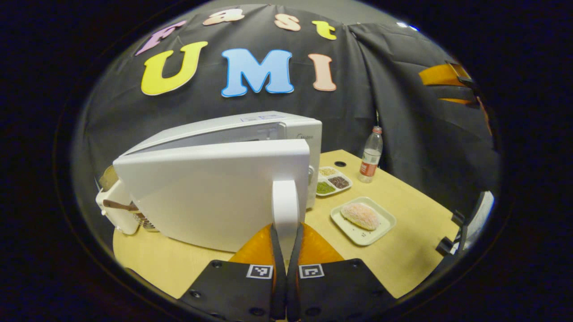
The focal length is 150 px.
**Question:** Find the distance between the point at x=286, y=67 and the camera.
a. 57 centimeters
b. 31 centimeters
c. 17 centimeters
d. 106 centimeters
**Answer:** a

**Question:** how far away is the point at x=354, y=217 from the point at x=286, y=67
a. 78 centimeters
b. 404 centimeters
c. 135 centimeters
d. 234 centimeters
**Answer:** a

**Question:** Compute the norm of the vector from the point at x=316, y=86 to the point at x=282, y=73.
a. 35 centimeters
b. 58 centimeters
c. 21 centimeters
d. 13 centimeters
**Answer:** c

**Question:** depth from camera for the point at x=219, y=103
a. 112 centimeters
b. 53 centimeters
**Answer:** b

**Question:** Compute the depth difference, the point at x=393, y=104 minus the point at x=280, y=167.
a. 49 centimeters
b. 306 centimeters
c. 90 centimeters
d. 166 centimeters
**Answer:** a

**Question:** Say the depth of the point at x=282, y=73.
a. 19 centimeters
b. 33 centimeters
c. 58 centimeters
**Answer:** c

**Question:** Does the point at x=354, y=217 fall at a range of less than 60 centimeters from the camera?
a. No
b. Yes
**Answer:** b

**Question:** How far apart are the point at x=219, y=103 and the point at x=280, y=167 in real space, point to point?
a. 59 centimeters
b. 111 centimeters
**Answer:** a

